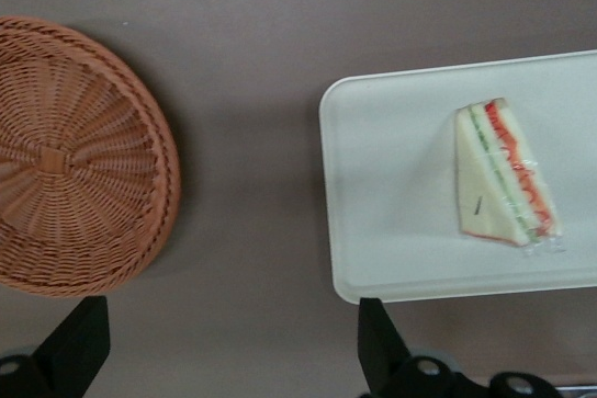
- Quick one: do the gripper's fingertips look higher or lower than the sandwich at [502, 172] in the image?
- lower
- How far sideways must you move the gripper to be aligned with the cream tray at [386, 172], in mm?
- right 141 mm
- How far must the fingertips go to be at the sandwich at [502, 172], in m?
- about 0.322 m
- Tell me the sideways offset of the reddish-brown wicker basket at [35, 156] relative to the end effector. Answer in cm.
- left 24.0 cm
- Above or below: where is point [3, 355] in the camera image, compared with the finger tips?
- below
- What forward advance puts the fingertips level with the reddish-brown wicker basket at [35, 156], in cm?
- about 30.5 cm
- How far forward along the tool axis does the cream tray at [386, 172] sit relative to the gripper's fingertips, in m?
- about 0.297 m
